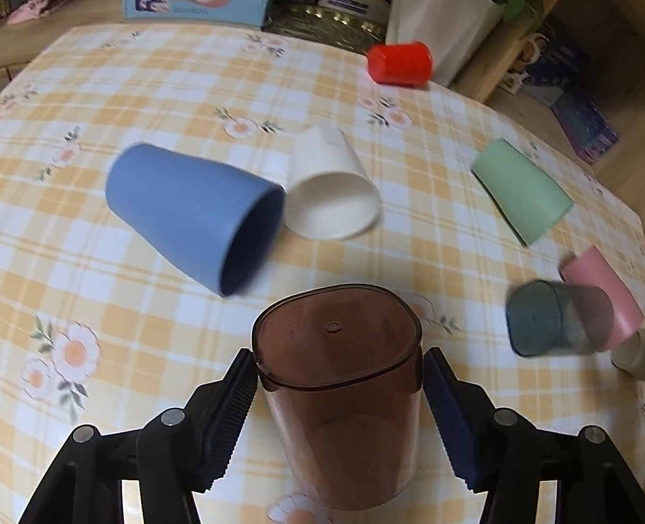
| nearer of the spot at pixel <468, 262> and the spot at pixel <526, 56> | the spot at pixel <468, 262> |
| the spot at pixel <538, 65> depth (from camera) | 53.7 cm |
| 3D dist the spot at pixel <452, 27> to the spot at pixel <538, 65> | 41.4 cm |
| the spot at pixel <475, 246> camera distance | 27.6 cm |
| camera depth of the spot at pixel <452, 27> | 32.9 cm |
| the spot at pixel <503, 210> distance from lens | 30.0 cm |
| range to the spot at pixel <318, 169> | 18.7 cm |
